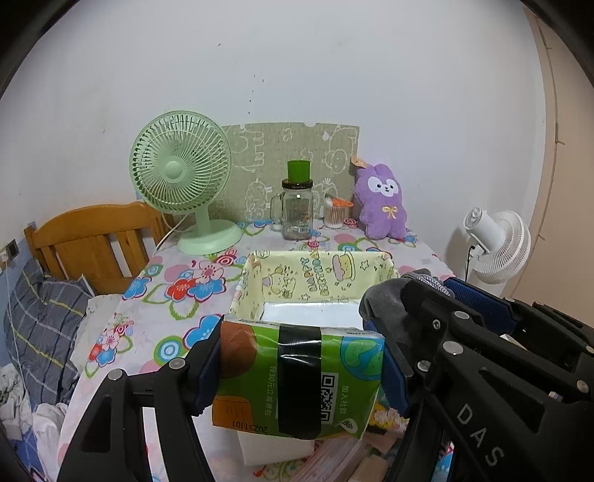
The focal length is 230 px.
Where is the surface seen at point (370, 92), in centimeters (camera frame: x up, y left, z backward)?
(46.8, -19.9, -49.1)

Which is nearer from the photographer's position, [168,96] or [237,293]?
[237,293]

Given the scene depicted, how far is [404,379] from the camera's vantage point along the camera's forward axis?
2.50 inches

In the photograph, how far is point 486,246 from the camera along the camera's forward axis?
593 mm

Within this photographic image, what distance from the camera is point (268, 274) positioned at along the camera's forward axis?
0.32 metres

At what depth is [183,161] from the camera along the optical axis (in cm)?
34.6

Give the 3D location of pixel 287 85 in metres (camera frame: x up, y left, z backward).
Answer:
(0.455, 0.031, -0.472)

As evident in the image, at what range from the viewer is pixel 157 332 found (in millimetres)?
295

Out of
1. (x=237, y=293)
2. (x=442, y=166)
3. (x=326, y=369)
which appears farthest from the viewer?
(x=442, y=166)

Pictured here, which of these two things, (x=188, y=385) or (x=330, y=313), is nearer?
(x=188, y=385)

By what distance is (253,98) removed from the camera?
482mm

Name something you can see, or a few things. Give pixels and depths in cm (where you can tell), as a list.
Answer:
- flat olive board (297, 148): 57.1 cm
- mint-green desk fan (180, 174): 35.8 cm
- rumpled grey plaid fabric (41, 326)
- wooden chair (89, 241)
- soft green plastic-wrapped tissue pack (297, 382): 8.2 cm

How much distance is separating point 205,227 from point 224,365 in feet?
1.66

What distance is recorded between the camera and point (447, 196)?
678 mm

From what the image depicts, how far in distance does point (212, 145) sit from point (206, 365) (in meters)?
0.40

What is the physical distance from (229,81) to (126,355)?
0.65 metres

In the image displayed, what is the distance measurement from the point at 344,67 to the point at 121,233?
0.85 m

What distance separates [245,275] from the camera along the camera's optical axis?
26.7 centimetres
